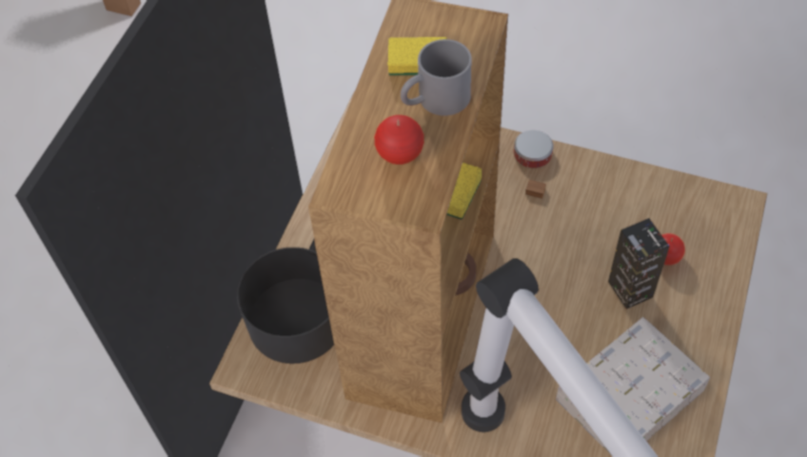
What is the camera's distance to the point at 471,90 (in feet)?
5.180

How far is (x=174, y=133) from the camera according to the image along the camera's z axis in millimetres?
2048

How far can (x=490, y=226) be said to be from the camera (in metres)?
2.158

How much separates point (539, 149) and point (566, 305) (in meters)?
0.370

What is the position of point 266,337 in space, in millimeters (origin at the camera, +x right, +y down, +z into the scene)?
(-255, 203, 1966)

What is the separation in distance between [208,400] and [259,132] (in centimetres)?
68.4

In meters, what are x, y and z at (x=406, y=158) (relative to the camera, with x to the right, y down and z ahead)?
(0.005, -0.098, 1.471)

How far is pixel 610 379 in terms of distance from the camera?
1.941 m

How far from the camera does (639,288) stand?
203.7 cm

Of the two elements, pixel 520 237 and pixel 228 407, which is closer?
pixel 520 237

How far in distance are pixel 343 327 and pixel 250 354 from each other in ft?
1.230

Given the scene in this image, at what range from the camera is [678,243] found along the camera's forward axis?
6.895 ft

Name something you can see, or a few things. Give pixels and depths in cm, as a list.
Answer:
- pot (286, 306): 211.5 cm
- block (535, 188): 223.5 cm

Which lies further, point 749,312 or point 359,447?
point 749,312

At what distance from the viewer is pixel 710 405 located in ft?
6.461

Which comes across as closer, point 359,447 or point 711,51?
point 359,447

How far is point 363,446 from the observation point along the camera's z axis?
9.184 ft

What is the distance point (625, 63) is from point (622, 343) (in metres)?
1.751
